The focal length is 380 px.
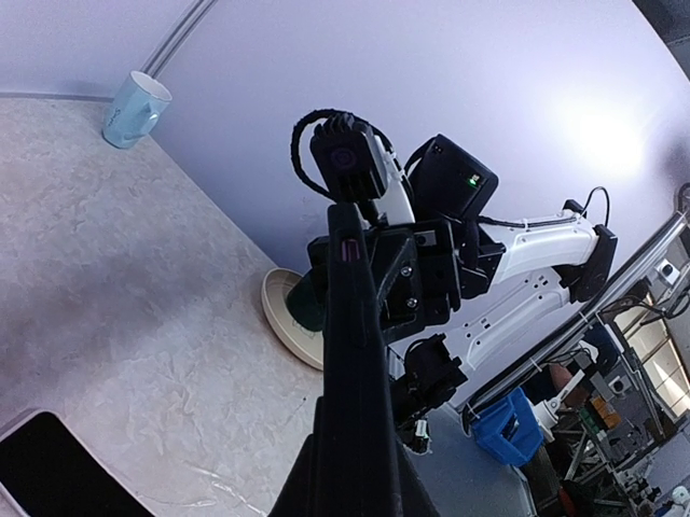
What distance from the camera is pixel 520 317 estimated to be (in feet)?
1.736

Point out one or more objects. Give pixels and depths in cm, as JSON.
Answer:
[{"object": "pale blue mug", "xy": [135, 108], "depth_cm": 47.8}, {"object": "light-rimmed phone", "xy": [54, 469], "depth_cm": 17.2}, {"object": "beige plate", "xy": [278, 323], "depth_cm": 50.3}]

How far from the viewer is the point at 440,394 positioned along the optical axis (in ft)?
1.734

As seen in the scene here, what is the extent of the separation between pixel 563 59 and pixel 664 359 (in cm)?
526.0

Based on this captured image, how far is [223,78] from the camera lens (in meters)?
0.676

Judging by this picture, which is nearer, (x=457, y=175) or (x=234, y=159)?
(x=457, y=175)

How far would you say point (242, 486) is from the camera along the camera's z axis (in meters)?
0.295

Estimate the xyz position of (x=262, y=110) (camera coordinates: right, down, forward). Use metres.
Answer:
(-0.161, -0.287, 0.685)

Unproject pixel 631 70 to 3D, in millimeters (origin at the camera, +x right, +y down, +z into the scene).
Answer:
(582, -386, 557)

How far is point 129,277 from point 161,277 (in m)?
0.046

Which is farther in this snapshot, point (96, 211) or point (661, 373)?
point (661, 373)

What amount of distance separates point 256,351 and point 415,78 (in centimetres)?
53.5

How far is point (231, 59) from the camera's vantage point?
663 millimetres

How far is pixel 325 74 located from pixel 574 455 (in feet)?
13.112

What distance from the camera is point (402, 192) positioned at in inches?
9.67

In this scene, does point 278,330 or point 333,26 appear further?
point 333,26

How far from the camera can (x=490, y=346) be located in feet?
1.722

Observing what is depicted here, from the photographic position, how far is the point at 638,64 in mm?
549
